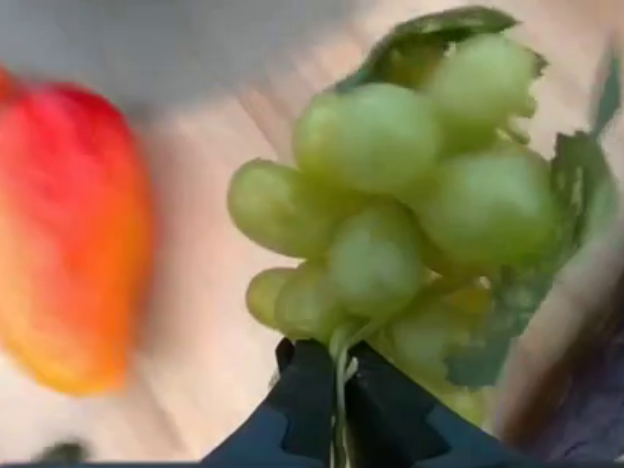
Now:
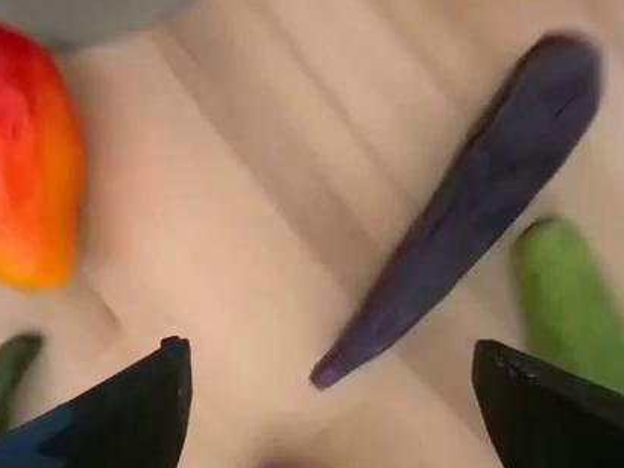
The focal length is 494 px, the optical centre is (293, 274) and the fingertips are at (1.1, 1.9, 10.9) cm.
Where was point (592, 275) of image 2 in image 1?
out of view
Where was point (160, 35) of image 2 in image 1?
[247, 100]
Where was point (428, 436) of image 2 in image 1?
out of view
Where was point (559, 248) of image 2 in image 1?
out of view
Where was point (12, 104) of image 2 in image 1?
[83, 179]
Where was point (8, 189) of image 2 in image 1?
[66, 274]
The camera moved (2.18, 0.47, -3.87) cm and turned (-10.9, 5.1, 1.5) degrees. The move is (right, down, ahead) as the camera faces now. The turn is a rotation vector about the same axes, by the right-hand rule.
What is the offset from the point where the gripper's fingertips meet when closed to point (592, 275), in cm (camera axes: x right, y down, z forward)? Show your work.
In image 1: out of view, so can't triangulate
Depth by eye ≈ 18.0 cm
Right of the camera = (x − centre x) × depth / focal length = (592 − 293) × 18.0 / 494 = 10.9 cm
Down from the camera = (y − centre y) × depth / focal length = (275 − 274) × 18.0 / 494 = 0.0 cm
From the fingertips = (right, down, depth) − fingertips = (10.9, 0.0, 18.0) − (1.1, 1.9, 10.9) = (9.8, -1.9, 7.1) cm
Is that point where the fingertips would close? no
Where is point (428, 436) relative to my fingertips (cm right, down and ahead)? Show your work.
In image 1: out of view, so can't triangulate
Depth by eye ≈ 24.1 cm
Right of the camera = (x − centre x) × depth / focal length = (428 − 293) × 24.1 / 494 = 6.6 cm
Down from the camera = (y − centre y) × depth / focal length = (436 − 274) × 24.1 / 494 = 7.9 cm
From the fingertips = (right, down, depth) − fingertips = (6.6, 7.9, 24.1) − (1.1, 1.9, 10.9) = (5.5, 6.0, 13.2) cm
Is that point where the fingertips would close? no
